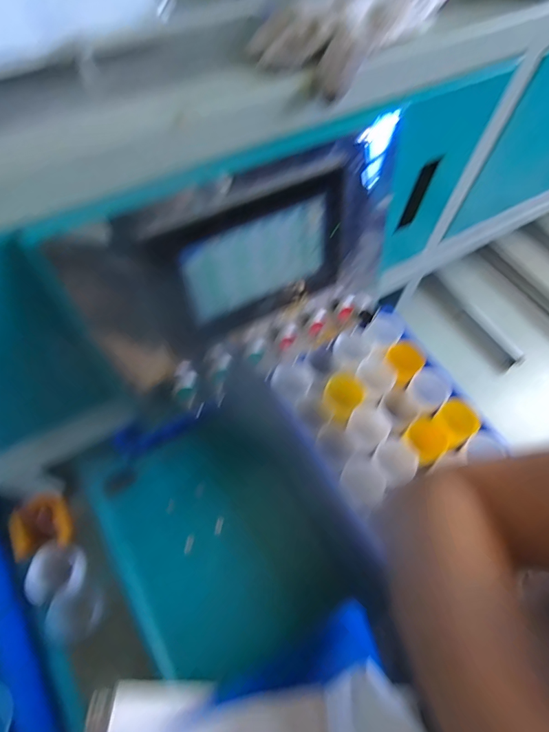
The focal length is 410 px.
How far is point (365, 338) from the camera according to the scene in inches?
28.06

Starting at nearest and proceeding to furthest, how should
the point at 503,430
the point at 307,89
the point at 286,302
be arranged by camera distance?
the point at 307,89 < the point at 286,302 < the point at 503,430

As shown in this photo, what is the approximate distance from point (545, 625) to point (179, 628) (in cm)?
52.8

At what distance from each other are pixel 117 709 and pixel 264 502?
49.1cm

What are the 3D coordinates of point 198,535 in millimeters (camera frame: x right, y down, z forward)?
(-123, 273, 663)

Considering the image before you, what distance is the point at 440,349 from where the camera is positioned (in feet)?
2.987

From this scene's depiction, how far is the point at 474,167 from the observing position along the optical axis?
58.2 cm

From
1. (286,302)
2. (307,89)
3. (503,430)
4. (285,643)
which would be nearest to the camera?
(307,89)

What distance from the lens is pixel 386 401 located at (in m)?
0.670

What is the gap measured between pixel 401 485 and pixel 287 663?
296 millimetres

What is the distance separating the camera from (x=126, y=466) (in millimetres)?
678

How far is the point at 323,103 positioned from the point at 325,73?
21 millimetres

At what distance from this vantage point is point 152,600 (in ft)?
1.953

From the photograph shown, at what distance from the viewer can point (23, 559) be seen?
1.986ft

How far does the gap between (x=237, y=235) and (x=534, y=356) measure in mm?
789

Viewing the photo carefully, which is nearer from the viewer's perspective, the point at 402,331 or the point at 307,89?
the point at 307,89

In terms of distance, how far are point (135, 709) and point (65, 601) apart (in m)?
0.467

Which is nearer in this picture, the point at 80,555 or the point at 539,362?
the point at 80,555

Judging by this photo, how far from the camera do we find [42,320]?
0.357 metres

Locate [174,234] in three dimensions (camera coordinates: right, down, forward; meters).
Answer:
(-0.084, -0.110, 0.344)

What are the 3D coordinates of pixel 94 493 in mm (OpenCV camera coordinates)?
(-284, 201, 648)

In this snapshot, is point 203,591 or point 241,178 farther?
point 203,591

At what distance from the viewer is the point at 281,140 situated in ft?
1.135
